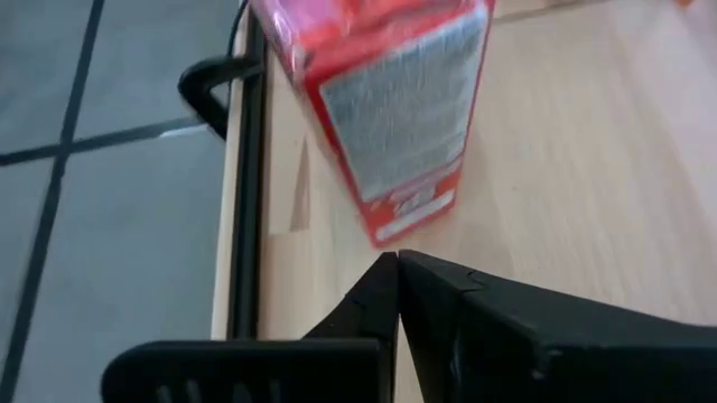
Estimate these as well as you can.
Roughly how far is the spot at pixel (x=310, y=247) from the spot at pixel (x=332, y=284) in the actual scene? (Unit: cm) 4.2
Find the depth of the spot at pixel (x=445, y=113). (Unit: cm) 9.3
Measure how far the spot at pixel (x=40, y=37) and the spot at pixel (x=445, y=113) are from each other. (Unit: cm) 265.3
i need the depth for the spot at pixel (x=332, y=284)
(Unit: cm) 32.5
